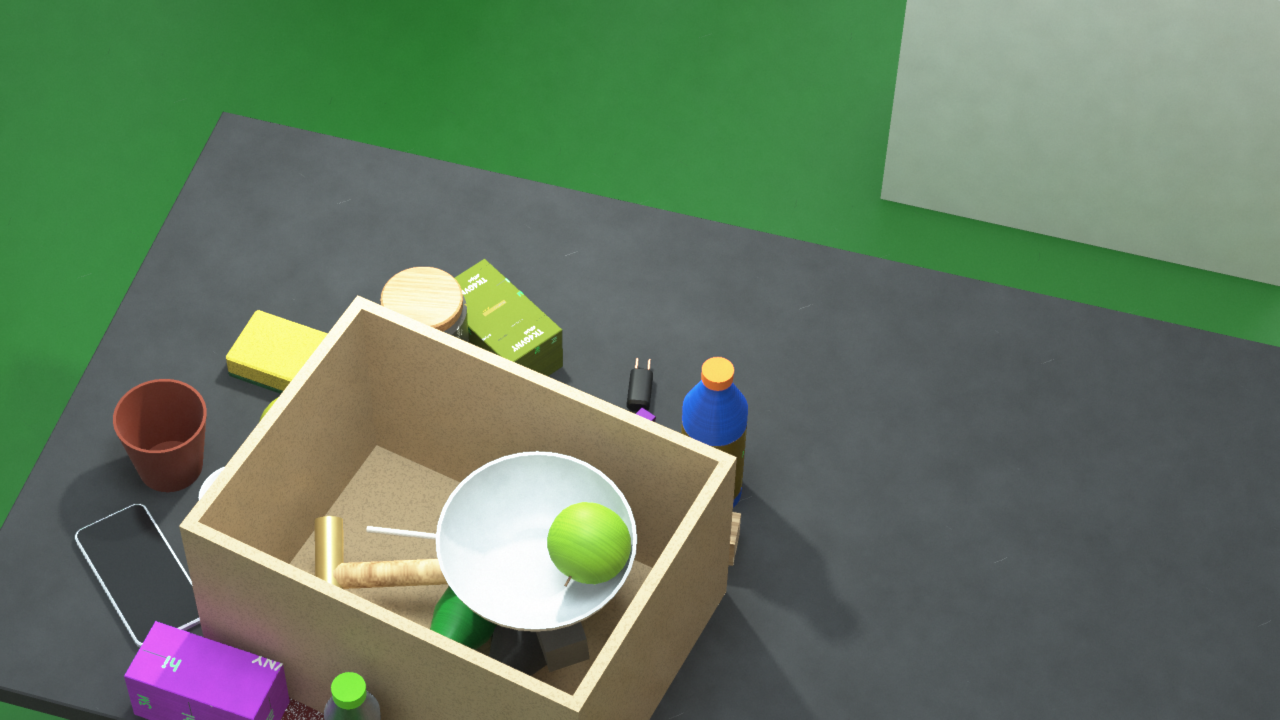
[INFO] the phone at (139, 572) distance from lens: 2.5 m
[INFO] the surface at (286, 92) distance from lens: 4.0 m
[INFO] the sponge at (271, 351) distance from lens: 2.6 m
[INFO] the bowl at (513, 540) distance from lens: 2.4 m
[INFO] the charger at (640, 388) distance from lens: 2.6 m
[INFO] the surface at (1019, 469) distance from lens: 2.6 m
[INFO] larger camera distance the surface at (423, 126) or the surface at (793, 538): the surface at (423, 126)
